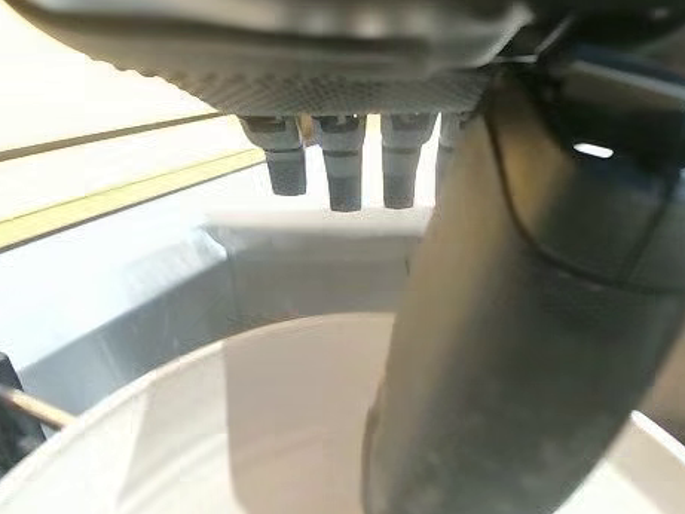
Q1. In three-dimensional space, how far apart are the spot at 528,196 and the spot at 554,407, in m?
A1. 0.030

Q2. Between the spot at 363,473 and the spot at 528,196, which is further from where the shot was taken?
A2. spot at 363,473

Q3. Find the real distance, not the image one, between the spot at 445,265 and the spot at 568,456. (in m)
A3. 0.034

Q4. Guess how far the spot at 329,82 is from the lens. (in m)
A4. 0.066

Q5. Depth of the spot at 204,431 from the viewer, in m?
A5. 0.148

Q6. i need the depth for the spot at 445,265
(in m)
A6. 0.063

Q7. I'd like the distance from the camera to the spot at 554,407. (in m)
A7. 0.059

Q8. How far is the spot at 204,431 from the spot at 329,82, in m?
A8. 0.121

